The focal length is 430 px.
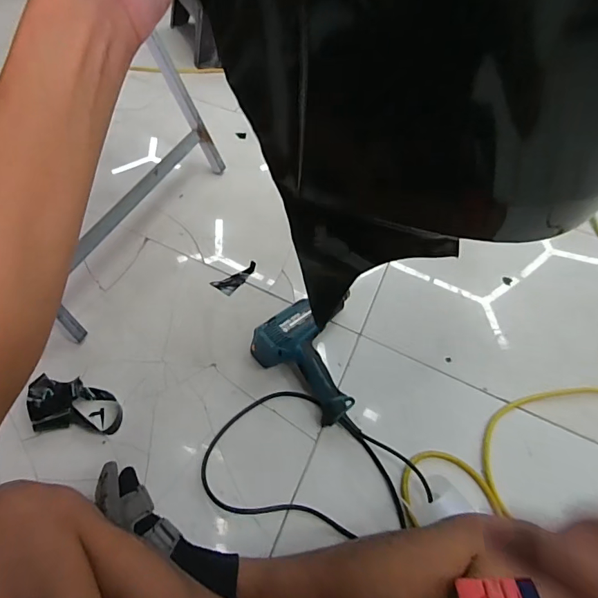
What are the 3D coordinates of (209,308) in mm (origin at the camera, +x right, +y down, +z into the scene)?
(-182, 19, 830)

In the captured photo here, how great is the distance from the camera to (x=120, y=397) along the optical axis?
2.220ft

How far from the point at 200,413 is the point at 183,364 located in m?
0.096

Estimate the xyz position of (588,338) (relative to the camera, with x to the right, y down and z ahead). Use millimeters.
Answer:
(584, 78, 981)

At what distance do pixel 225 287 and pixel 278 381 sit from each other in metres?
0.230

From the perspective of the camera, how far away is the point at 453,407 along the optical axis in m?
0.819

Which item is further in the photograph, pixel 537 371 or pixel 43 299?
pixel 537 371

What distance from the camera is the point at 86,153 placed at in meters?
0.197

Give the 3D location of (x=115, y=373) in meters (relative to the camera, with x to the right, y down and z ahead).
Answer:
(-0.318, 0.129, 0.702)

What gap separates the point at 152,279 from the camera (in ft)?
2.816

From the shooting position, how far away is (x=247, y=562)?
1.799ft

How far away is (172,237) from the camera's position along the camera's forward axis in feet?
3.041

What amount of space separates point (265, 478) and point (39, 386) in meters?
0.390

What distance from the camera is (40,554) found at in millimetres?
351

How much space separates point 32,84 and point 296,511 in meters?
0.640

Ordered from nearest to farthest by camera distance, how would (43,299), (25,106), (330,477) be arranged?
(25,106), (43,299), (330,477)

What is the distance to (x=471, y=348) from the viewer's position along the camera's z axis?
2.914ft

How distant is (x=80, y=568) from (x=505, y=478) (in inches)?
26.22

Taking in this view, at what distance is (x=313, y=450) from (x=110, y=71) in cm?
63.8

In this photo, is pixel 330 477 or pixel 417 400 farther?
pixel 417 400

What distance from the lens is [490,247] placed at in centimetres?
105.2

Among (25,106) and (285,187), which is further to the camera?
(285,187)

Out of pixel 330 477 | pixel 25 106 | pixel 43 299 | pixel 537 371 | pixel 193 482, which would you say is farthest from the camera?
pixel 537 371
